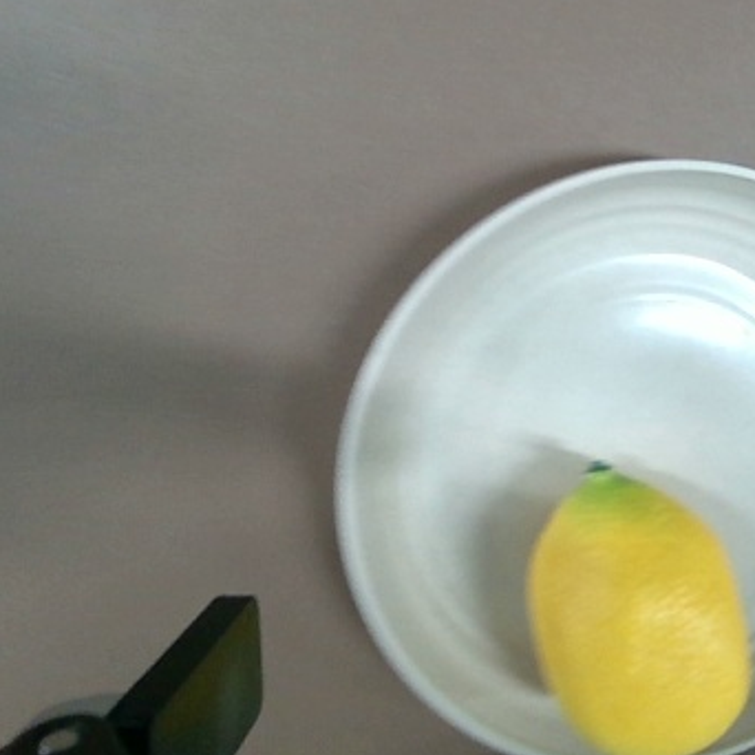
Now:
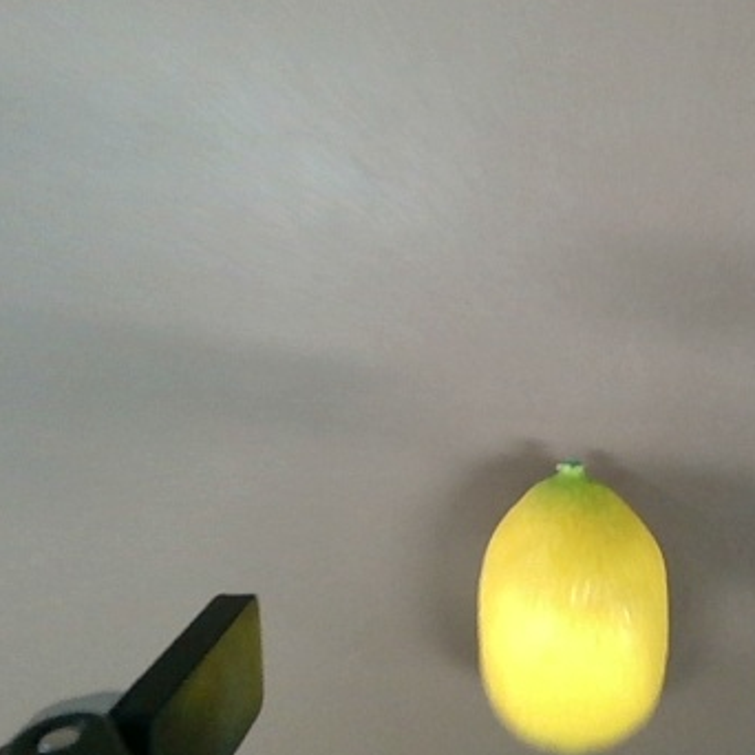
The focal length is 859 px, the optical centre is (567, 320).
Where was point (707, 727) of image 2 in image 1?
out of view
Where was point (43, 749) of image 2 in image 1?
on the gripper
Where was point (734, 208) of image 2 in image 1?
out of view
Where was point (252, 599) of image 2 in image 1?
on the gripper
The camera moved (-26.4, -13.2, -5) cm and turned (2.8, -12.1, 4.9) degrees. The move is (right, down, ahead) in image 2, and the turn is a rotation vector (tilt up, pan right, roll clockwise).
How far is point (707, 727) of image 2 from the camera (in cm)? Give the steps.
In image 1: out of view, so can't triangulate
Depth by eye: about 32.4 cm
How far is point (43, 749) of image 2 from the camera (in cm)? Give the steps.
In image 1: it moves with the camera, so can't triangulate
Depth by eye: about 10.1 cm
